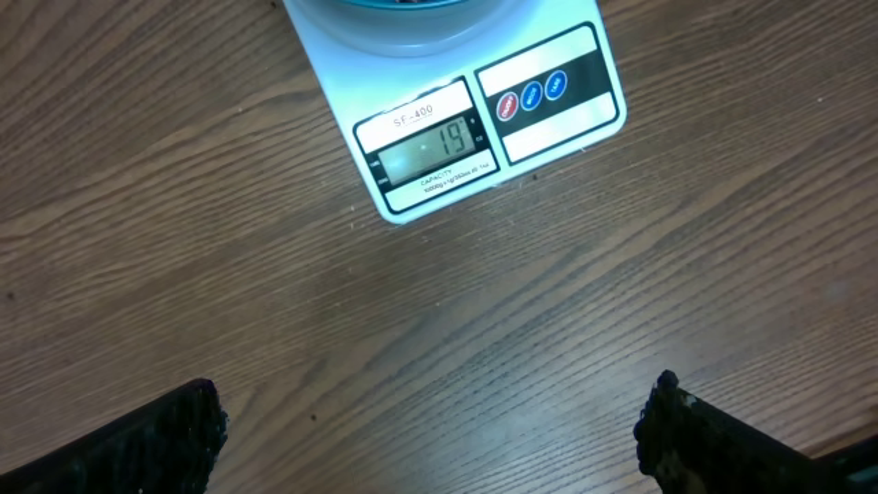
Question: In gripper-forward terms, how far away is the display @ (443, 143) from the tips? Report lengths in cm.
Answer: 18.2 centimeters

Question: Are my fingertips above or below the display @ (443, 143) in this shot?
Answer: below

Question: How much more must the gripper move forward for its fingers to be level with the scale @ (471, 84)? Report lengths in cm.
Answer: 18.8 centimeters

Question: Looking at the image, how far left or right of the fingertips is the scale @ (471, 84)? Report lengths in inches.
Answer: 0.7 inches to the right

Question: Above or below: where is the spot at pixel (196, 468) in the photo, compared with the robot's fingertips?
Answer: below

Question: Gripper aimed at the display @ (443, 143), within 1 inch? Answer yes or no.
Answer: yes

